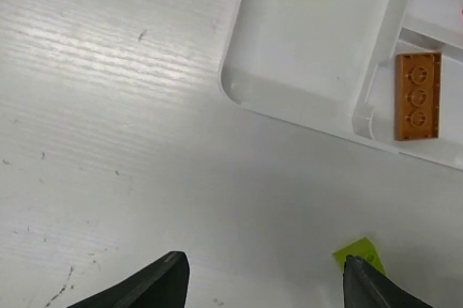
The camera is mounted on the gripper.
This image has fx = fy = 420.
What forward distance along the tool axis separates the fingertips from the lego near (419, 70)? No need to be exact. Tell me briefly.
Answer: About 8 in.
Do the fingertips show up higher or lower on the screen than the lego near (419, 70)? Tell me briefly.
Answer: In the image, the fingertips appear lower than the lego near (419, 70).
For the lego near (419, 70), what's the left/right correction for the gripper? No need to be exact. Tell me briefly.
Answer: 4 in right to line up with the lego near (419, 70).
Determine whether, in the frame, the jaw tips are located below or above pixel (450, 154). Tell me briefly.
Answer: In the frame, the jaw tips are below pixel (450, 154).
